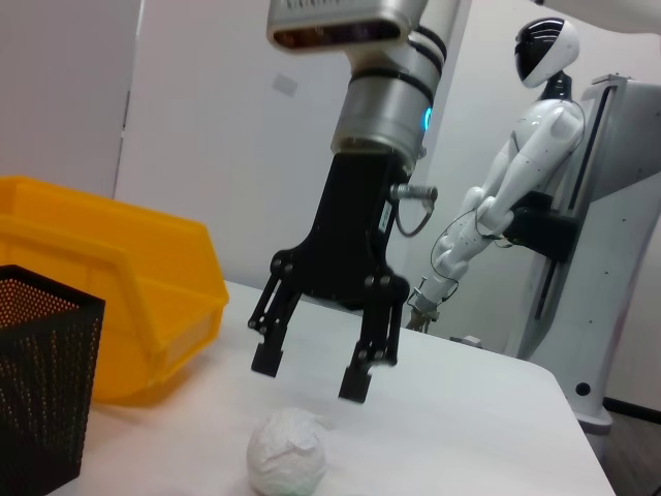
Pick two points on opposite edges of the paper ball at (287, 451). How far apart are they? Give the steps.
True size ≈ 4.6 cm
Opposite edges: (247, 451), (324, 451)
Size in pixels = 324 - 247 = 77 px
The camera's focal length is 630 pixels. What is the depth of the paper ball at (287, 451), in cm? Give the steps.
Depth = focal length × true size / size in pixels = 630 × 4.6 / 77 = 37.6 cm
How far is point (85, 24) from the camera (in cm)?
80.5
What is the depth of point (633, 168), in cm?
187.2
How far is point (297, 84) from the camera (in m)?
0.806
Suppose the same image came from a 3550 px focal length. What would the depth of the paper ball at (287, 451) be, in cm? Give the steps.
Depth = focal length × true size / size in pixels = 3550 × 4.6 / 77 = 212.1 cm
